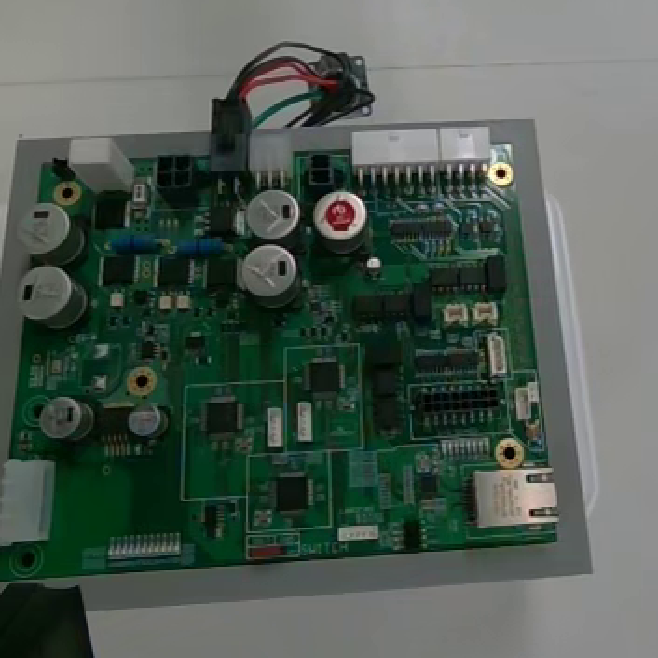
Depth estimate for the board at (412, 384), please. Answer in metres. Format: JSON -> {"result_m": 0.247}
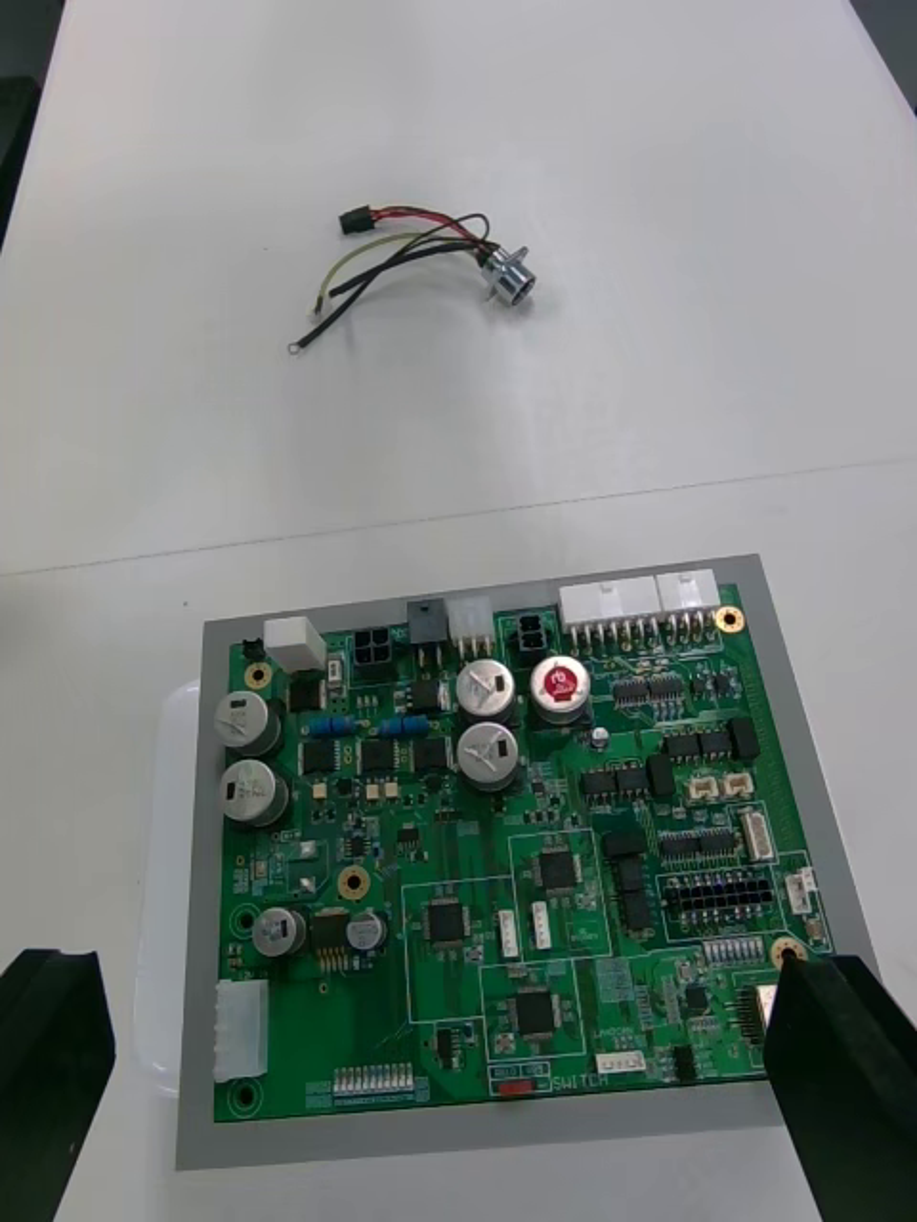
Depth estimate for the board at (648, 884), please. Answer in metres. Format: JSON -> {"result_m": 0.215}
